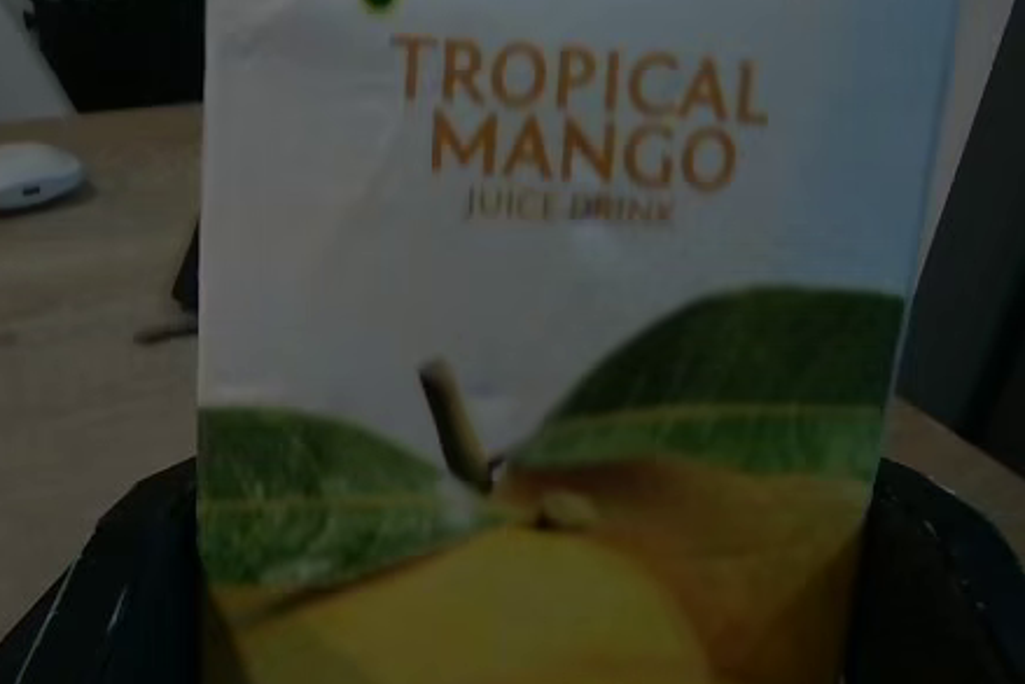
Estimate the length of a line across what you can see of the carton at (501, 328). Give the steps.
True size ≈ 5.8 cm
Edge pixels: (199, 321), (901, 339)
Size in pixels = sqrt((901 - 199)^2 + (339 - 321)^2) = 702 px
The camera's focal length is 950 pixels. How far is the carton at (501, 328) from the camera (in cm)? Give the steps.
Depth = focal length * true size / size in pixels = 950 * 5.8 / 702 = 7.8 cm
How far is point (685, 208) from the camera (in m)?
0.075
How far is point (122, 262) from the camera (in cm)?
45.3
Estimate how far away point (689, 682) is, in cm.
8.1
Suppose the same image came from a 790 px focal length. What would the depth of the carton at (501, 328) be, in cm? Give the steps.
Depth = focal length * true size / size in pixels = 790 * 5.8 / 702 = 6.5 cm
